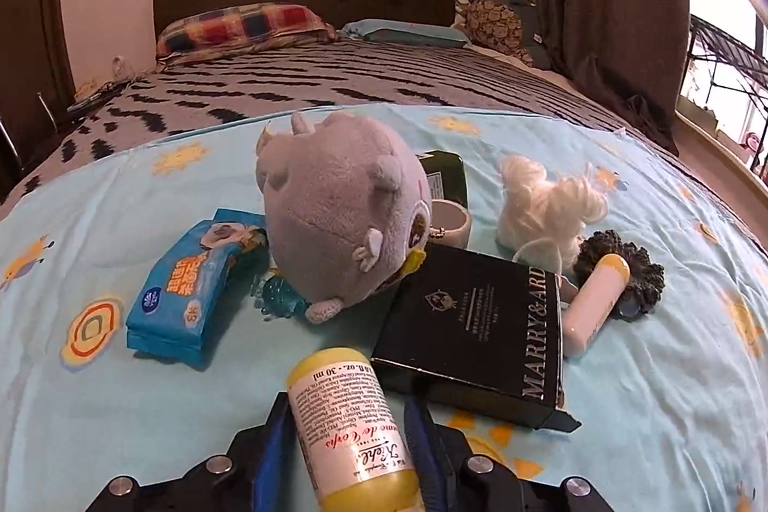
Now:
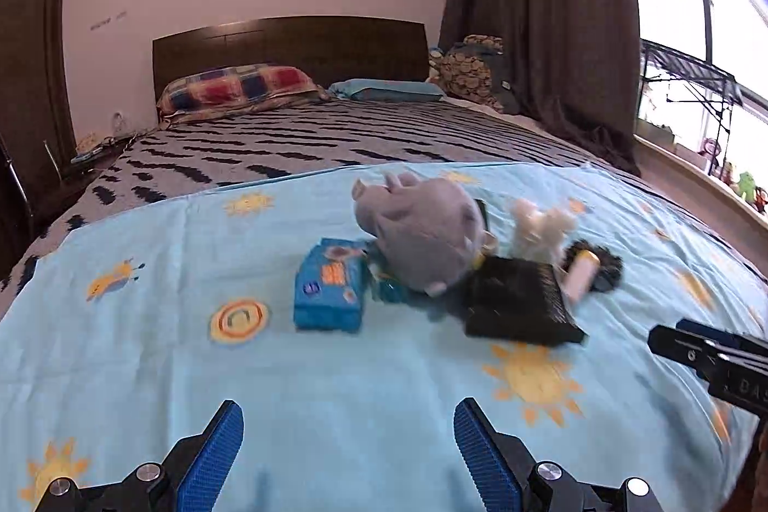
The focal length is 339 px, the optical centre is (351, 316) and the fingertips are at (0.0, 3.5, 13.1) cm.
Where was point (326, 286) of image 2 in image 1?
[167, 297]
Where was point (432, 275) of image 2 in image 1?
[316, 286]
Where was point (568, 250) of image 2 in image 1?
[588, 248]
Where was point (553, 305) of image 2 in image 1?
[537, 350]
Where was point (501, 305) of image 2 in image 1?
[436, 347]
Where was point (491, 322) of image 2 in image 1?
[408, 376]
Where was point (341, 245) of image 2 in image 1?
[231, 221]
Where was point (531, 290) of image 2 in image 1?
[501, 321]
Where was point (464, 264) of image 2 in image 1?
[372, 270]
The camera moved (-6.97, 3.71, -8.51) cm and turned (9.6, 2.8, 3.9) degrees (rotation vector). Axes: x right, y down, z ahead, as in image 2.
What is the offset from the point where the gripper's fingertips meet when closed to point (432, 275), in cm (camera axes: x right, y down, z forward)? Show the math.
Same point in image 1: (316, 286)
Lens distortion: small
Without the rotation = (316, 286) rotated by (-9.6, -2.8, -3.9) degrees = (299, 346)
Shift in x = 299 − 432 = -133 px
Pixels from centre = 299 − 351 = -52 px
Depth = (focal length × move right − pixels from centre × move ahead) / shift = (339 × (-6.97) − (-52) × (-8.51)) / (-133) = (-2362.83 − 442.52) / (-133) = -2805.35 / (-133) = 21.1 cm
Right of the camera ≈ 5.2 cm
Down from the camera ≈ -2.6 cm
Offset = (right, down, depth) − fingertips = (5.2, -2.6, 21.1) − (0.0, 3.5, 13.1) = (5.2, -6.1, 8.0) cm
Between the fingers? no
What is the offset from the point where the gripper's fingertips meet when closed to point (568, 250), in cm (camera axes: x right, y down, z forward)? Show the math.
Same point in image 1: (588, 248)
Lens distortion: significant, but it mostly cancels in the depth
Without the rotation = (588, 248) rotated by (-9.6, -2.8, -3.9) degrees = (556, 292)
Shift in y = 292 − 250 = 42 px
Pixels from centre = 292 − 316 = -24 px
Depth = (focal length × move down − pixels from centre × move ahead) / shift = (339 × 3.71 − (-24) × (-8.51)) / 42 = (1257.69 − 204.24) / 42 = 1053.45 / 42 = 25.1 cm
Right of the camera ≈ 19.3 cm
Down from the camera ≈ -5.9 cm
Offset = (right, down, depth) − fingertips = (19.3, -5.9, 25.1) − (0.0, 3.5, 13.1) = (19.3, -9.4, 12.0) cm
Between the fingers? no
